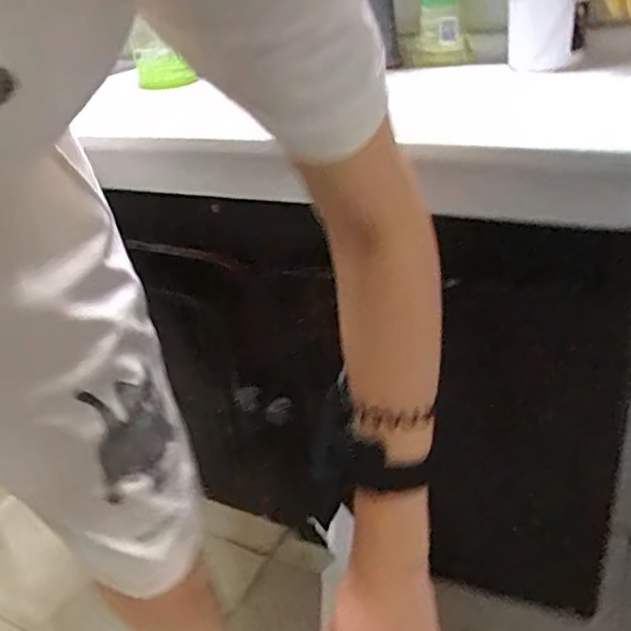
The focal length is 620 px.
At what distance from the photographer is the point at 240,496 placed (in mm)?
839

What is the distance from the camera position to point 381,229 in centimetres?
34.4

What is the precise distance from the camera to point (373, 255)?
35.4 centimetres

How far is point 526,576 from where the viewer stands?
699 millimetres

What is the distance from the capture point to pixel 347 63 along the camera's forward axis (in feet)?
0.894

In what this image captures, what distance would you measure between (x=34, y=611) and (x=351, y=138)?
1179 mm

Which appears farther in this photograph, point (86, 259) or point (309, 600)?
point (309, 600)

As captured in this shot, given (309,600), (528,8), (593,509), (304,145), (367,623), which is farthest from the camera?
(309,600)

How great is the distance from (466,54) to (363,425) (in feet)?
1.881

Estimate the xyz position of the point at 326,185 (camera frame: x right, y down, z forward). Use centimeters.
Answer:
(0.7, -7.6, 36.0)

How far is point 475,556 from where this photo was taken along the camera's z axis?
0.748 m

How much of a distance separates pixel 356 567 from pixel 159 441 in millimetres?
237

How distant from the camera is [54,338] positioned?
1.594 ft

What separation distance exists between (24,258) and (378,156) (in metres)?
0.277

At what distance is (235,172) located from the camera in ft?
1.806

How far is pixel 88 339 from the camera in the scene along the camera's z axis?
507mm

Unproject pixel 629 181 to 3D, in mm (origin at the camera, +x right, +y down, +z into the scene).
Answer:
(192, -82, 368)

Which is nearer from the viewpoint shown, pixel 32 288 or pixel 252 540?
pixel 32 288

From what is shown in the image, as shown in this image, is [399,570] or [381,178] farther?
[399,570]

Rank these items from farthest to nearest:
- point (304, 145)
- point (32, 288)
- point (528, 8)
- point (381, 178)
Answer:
1. point (528, 8)
2. point (32, 288)
3. point (381, 178)
4. point (304, 145)

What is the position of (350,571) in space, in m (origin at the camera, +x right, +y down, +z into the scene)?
(0.024, 0.174, 0.423)

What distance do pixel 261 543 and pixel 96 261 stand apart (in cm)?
84.3

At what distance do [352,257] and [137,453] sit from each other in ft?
0.981
